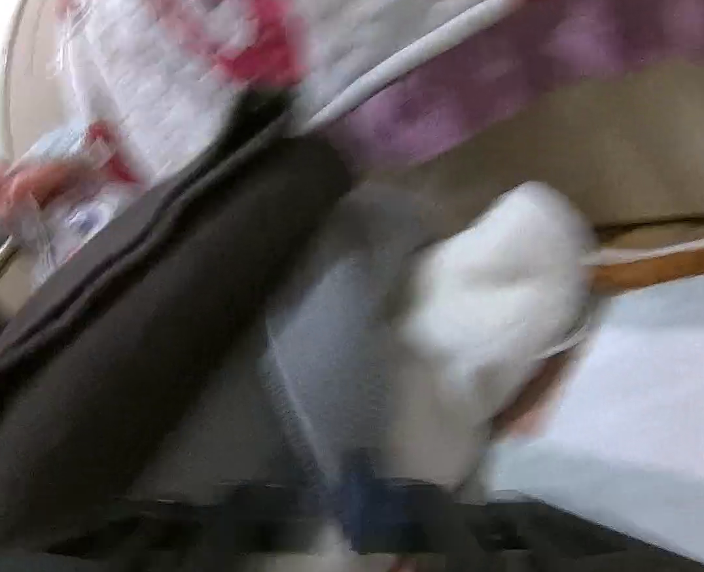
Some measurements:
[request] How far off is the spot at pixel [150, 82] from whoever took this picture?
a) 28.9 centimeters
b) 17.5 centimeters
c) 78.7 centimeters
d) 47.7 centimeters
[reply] d) 47.7 centimeters
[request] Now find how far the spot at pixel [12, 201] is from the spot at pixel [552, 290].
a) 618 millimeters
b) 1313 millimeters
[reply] a) 618 millimeters
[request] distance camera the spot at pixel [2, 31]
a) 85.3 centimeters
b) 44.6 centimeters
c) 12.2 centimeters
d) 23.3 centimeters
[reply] a) 85.3 centimeters
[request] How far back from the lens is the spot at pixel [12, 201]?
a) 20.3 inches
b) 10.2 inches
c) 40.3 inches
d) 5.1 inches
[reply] a) 20.3 inches
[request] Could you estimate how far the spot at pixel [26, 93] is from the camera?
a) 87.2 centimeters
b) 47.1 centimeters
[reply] a) 87.2 centimeters
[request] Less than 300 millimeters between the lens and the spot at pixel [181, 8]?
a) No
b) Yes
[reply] a) No
